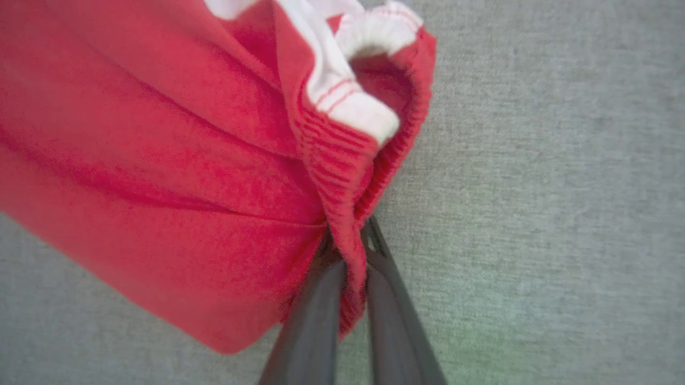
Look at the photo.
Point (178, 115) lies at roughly 98 mm from the camera.
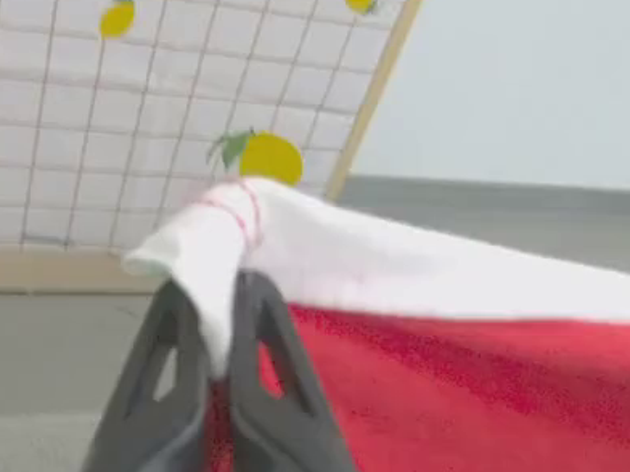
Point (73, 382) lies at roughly 737 mm from the camera.
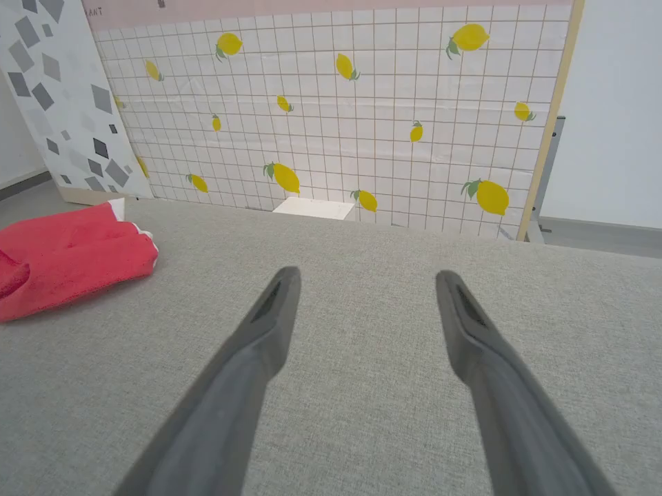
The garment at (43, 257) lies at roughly 298 mm from the camera.
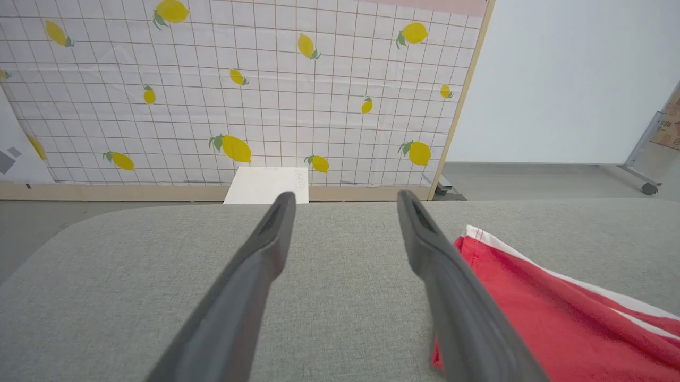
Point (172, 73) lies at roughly 606 mm from the camera.
